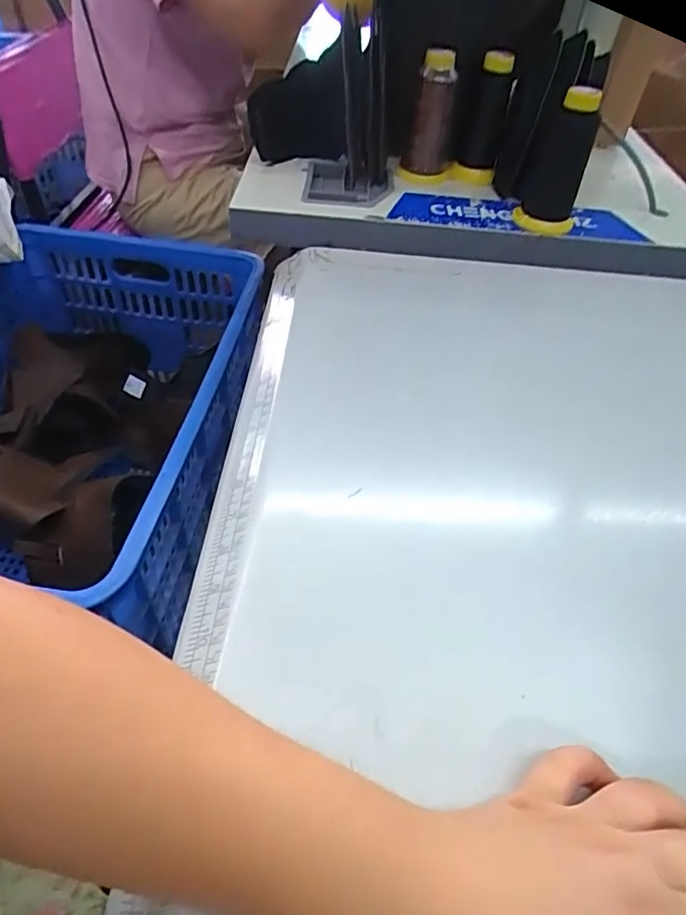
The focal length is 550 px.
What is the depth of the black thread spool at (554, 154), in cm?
56.4
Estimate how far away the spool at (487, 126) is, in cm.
63.0
